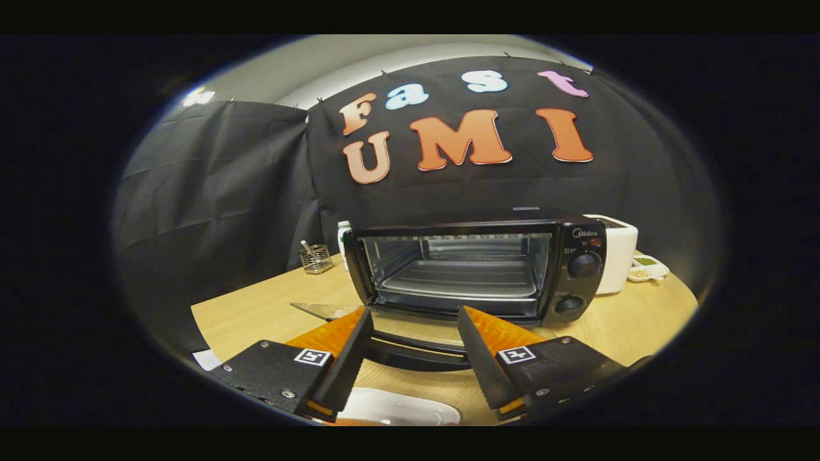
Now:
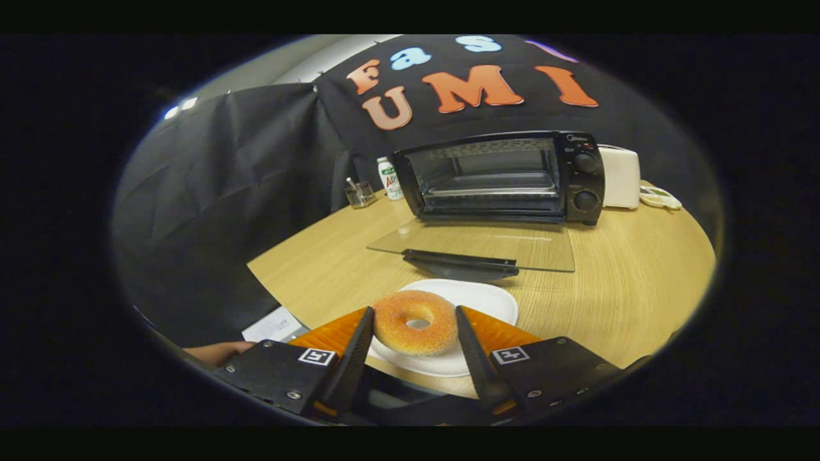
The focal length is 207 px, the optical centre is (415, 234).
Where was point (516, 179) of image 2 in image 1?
[491, 271]
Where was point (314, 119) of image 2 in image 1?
[294, 156]
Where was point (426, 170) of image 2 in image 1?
[383, 256]
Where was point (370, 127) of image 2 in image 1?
[345, 177]
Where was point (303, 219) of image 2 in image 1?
[260, 266]
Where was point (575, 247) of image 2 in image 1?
hidden
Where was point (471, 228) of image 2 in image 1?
[427, 331]
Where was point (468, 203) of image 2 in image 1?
[428, 301]
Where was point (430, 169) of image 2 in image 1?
[388, 255]
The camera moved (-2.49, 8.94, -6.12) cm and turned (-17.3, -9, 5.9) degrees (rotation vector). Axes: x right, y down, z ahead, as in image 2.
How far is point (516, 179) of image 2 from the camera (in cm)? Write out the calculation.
In image 1: (491, 271)
Lens distortion: too large to triangulate
Estimated depth ≈ 38.1 cm
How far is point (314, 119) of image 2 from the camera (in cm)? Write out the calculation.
In image 1: (294, 156)
Lens distortion: too large to triangulate
Estimated depth ≈ 96.3 cm
